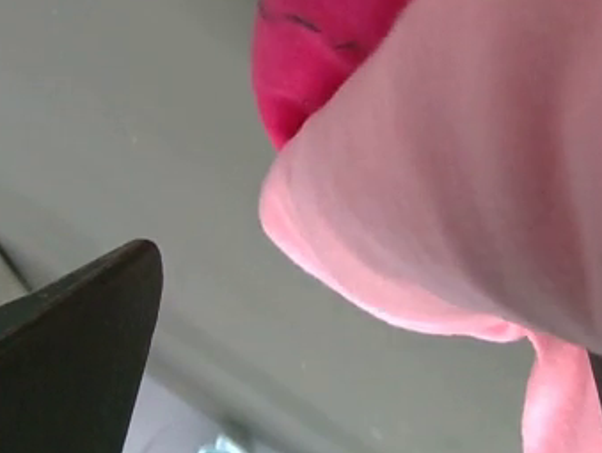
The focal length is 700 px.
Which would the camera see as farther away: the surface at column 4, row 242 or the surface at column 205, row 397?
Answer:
the surface at column 205, row 397
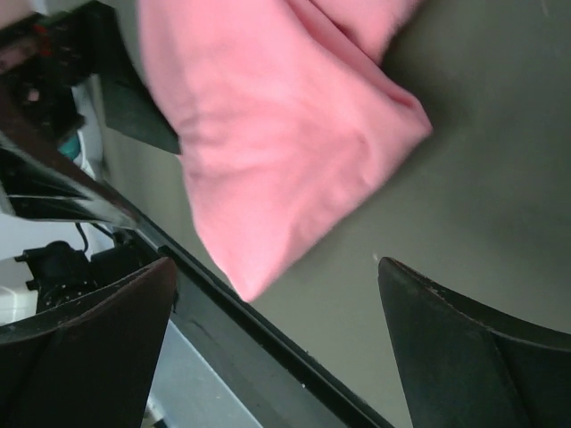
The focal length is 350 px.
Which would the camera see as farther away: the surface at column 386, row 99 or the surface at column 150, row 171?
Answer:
the surface at column 150, row 171
